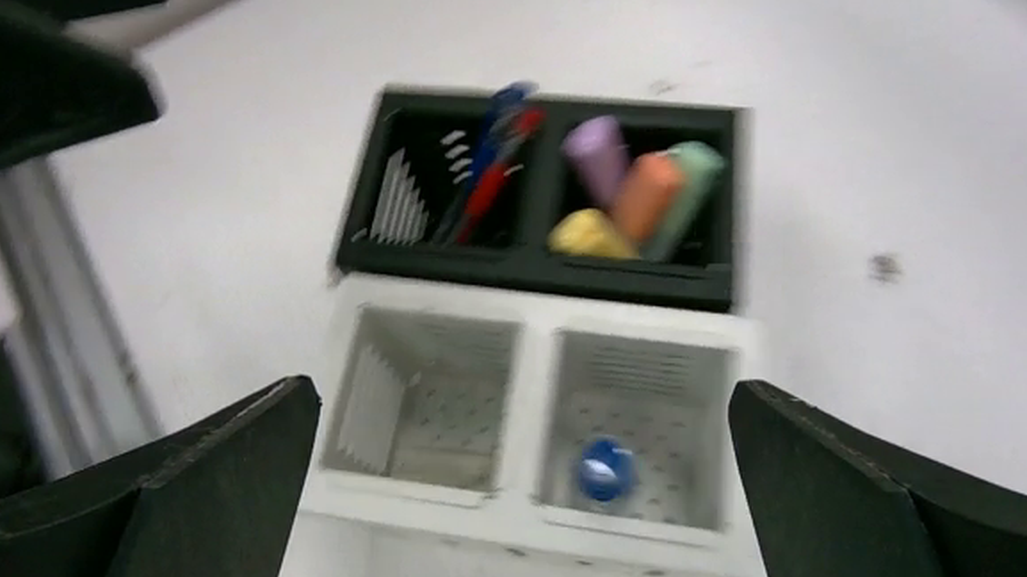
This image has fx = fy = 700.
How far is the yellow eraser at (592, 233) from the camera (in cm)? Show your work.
True size ≈ 2.1 cm
Opposite edges: (591, 256), (595, 210)
Size in the image = sqrt((595 - 591)^2 + (256 - 210)^2) = 46 px
Depth = focal length * true size / size in the image = 700 * 2.1 / 46 = 32.0 cm
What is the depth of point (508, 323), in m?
0.307
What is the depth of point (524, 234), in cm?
32.3
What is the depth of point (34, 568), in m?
0.067
